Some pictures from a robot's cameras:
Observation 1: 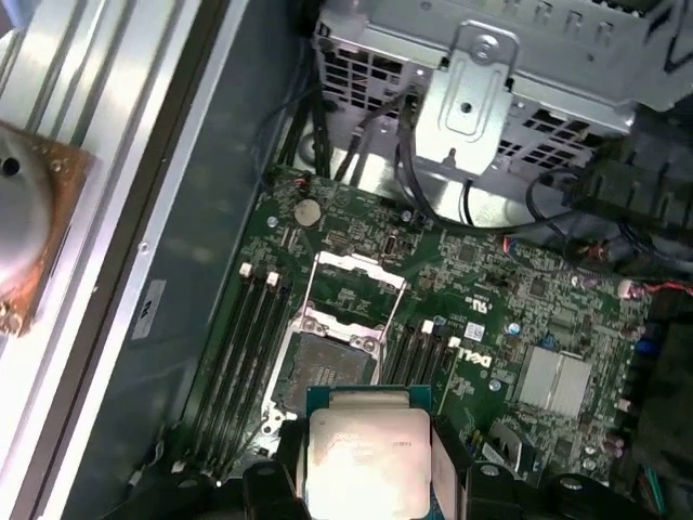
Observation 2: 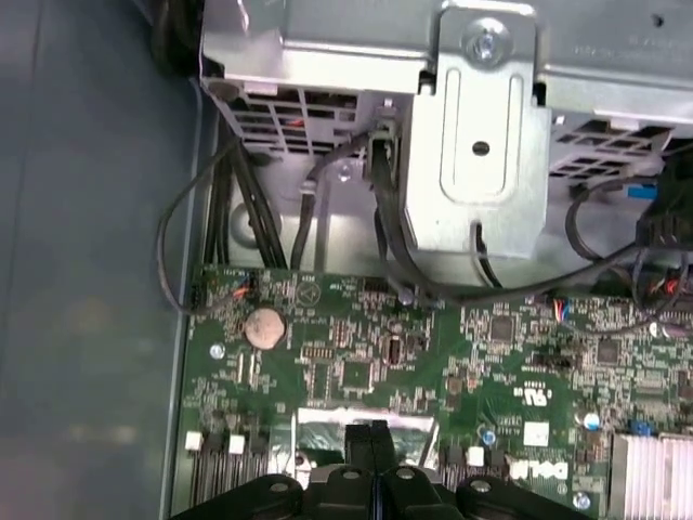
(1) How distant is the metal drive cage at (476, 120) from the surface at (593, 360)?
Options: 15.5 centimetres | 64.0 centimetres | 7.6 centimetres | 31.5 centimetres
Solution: 15.5 centimetres
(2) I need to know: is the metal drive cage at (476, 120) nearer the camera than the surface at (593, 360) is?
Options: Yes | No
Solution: Yes
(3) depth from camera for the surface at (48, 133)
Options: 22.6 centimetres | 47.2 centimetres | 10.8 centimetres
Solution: 10.8 centimetres
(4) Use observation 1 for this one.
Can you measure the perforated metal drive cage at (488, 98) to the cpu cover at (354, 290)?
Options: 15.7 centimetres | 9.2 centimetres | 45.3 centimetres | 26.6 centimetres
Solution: 15.7 centimetres
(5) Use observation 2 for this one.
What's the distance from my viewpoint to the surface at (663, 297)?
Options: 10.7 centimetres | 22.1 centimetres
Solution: 22.1 centimetres
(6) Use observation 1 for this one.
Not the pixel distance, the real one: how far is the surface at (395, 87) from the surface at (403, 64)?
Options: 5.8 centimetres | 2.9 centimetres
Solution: 2.9 centimetres
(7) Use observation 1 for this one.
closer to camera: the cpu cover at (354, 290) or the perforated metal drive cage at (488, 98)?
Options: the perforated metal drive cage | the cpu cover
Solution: the perforated metal drive cage
